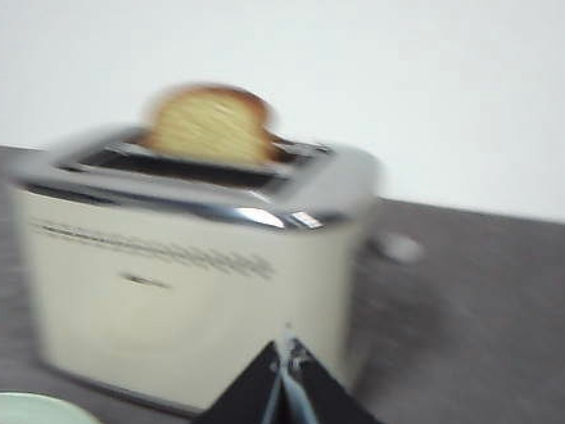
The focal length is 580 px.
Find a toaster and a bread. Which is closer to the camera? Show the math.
Toaster: pixel (170, 265), depth ≈ 36.1 cm
Bread: pixel (216, 123), depth ≈ 41.2 cm
Comparison: 36.1 < 41.2
Answer: toaster
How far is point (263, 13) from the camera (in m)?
0.76
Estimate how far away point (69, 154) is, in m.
0.41
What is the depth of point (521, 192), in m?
0.75
